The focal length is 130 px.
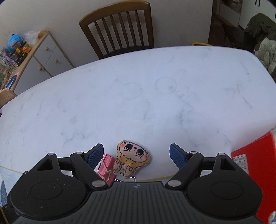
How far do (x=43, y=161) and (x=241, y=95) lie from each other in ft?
1.084

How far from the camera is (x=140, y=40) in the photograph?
2.619 feet

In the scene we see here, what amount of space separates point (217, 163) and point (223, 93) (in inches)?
8.22

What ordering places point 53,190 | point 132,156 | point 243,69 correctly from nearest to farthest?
point 53,190, point 132,156, point 243,69

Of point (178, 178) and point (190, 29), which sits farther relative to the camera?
point (190, 29)

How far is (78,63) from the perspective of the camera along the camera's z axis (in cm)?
102.0

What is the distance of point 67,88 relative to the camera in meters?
0.308

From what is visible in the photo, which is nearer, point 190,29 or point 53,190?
point 53,190

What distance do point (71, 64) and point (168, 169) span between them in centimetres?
116.7

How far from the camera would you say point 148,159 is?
18.3 centimetres

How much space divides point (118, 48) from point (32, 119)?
782 millimetres

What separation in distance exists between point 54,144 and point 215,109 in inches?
13.48

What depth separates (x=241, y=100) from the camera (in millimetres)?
203

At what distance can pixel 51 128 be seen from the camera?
26.3cm

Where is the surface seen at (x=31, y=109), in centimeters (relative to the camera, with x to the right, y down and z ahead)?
(-33.7, -1.6, 31.3)

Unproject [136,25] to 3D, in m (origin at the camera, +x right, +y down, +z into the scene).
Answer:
(0.000, -0.598, 0.716)

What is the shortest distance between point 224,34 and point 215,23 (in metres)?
1.334

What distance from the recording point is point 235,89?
0.217 m

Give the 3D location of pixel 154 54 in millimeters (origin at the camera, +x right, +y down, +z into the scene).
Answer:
(44, -151, 297)

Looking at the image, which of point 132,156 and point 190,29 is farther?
point 190,29

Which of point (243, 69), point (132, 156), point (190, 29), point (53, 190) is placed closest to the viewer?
point (53, 190)

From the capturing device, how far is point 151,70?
0.904ft

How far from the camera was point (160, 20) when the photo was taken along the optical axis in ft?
2.504
